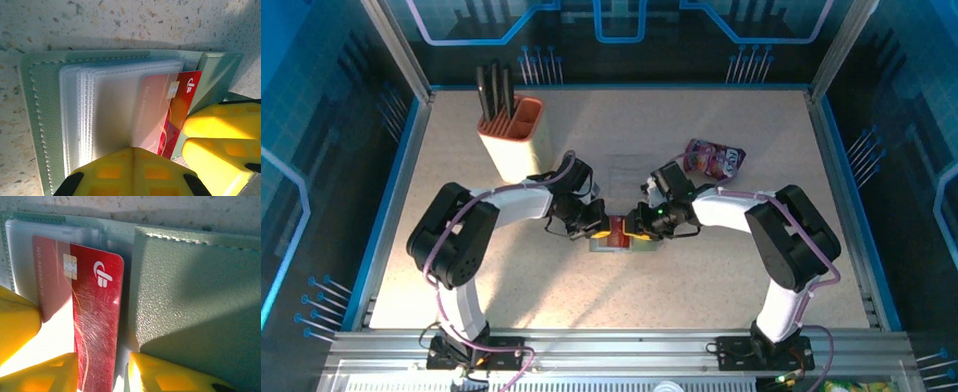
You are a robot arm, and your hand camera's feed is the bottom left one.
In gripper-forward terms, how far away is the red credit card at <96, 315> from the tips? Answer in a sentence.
To be level with the red credit card at <96, 315>, the gripper must still advance 0.9 centimetres.
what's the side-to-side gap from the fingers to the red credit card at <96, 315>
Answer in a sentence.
Measured left/right from the fingertips, the red credit card at <96, 315> sits 0.3 centimetres left.
